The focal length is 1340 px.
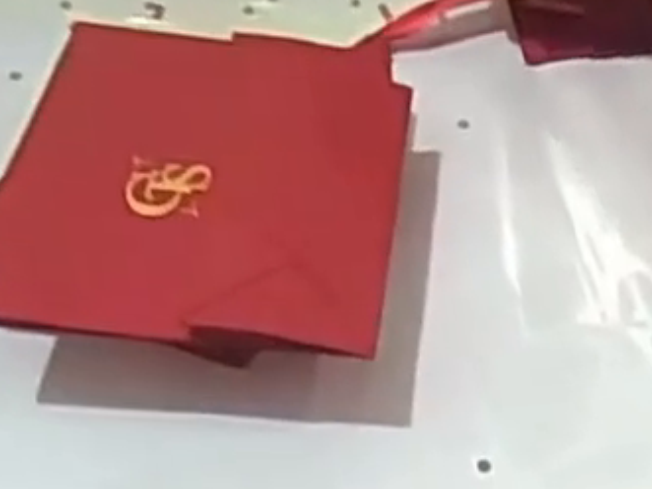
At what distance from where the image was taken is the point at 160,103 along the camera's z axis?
55.2cm

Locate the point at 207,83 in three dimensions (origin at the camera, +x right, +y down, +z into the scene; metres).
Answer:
(-0.048, -0.067, 0.568)

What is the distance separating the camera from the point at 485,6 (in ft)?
2.091

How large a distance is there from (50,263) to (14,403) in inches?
2.19

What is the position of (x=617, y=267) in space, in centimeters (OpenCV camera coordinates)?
(12.2, 1.0, 55.2)

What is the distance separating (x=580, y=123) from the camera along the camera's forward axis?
610 mm

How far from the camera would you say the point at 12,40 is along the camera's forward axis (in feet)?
2.150

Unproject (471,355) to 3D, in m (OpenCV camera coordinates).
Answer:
(0.057, 0.043, 0.517)

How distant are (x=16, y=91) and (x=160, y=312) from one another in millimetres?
191

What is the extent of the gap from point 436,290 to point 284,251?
76 mm

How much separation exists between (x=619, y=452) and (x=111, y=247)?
0.675ft

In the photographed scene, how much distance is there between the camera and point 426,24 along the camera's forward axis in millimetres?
643

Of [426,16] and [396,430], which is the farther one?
[426,16]

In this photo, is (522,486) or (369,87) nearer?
(522,486)

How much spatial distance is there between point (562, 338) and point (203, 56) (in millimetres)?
196

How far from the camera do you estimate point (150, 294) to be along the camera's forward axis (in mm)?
493

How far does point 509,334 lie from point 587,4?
0.177 m

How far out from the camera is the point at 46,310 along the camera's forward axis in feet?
1.621

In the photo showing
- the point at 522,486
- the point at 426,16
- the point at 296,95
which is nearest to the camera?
the point at 522,486

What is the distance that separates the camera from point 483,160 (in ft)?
1.942

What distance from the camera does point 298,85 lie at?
1.865ft

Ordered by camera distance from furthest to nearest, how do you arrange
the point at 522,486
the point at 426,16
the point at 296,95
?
the point at 426,16 → the point at 296,95 → the point at 522,486
